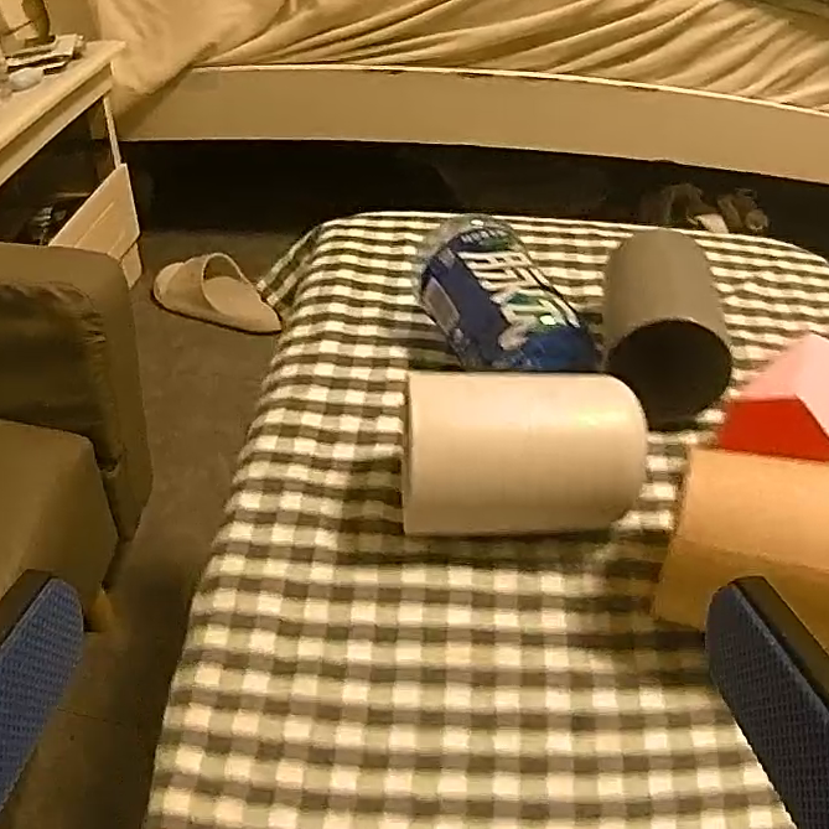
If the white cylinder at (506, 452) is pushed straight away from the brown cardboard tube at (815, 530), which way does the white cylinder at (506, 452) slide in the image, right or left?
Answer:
Left.
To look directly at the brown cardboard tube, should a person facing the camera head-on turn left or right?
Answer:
Left.
